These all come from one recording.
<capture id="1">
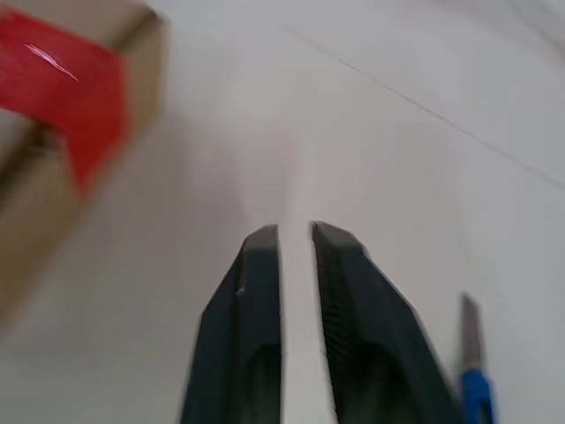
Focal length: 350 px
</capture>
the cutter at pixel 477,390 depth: 15.0 cm.
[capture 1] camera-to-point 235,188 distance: 19.0 cm.
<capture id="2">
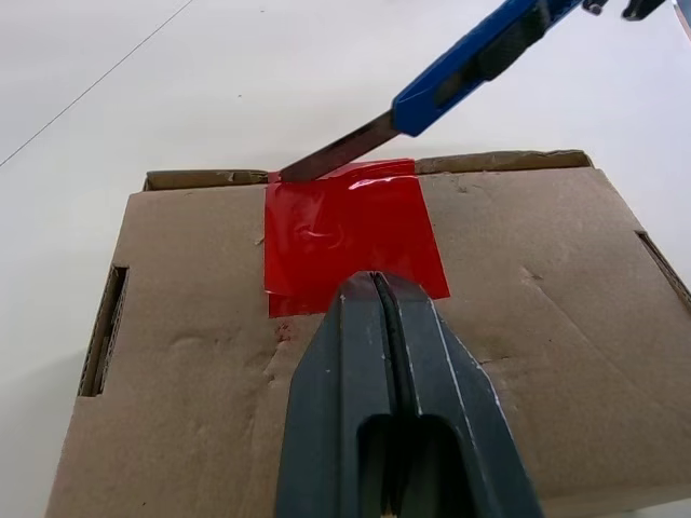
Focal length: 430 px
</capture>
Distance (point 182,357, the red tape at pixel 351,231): 5.3 cm.
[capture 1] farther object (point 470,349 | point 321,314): Point 470,349.
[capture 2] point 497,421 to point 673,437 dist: 5.6 cm.
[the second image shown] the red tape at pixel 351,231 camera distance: 11.6 cm.
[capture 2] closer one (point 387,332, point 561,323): Point 387,332.
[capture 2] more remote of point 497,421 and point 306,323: Point 306,323.
